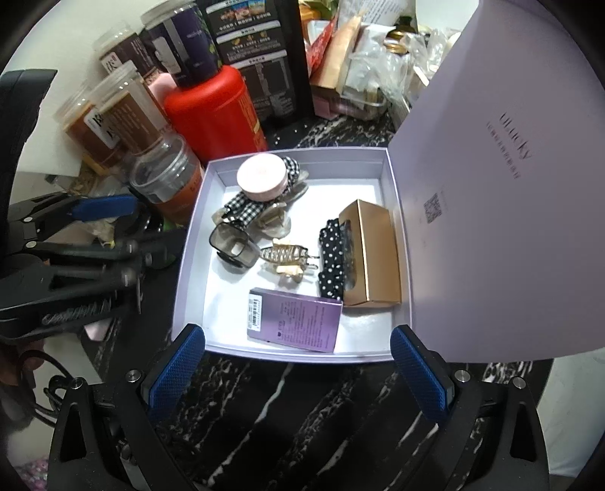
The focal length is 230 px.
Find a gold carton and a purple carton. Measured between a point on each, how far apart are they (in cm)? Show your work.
Gold carton: pixel (373, 253), depth: about 20.4 cm
Purple carton: pixel (295, 319), depth: about 21.8 cm
Offset across the image: about 9.4 cm
Depth offset = 21.8 - 20.4 = 1.4 cm
Total distance = sqrt(offset across the image^2 + depth offset^2) = sqrt(9.4^2 + 1.4^2) = 9.5 cm
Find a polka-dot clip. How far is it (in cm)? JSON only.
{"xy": [329, 257], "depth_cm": 23.7}
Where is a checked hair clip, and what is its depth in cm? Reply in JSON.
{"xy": [242, 208], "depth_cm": 23.8}
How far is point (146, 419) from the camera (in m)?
0.044
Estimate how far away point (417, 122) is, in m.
0.173
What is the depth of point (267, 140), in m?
0.347
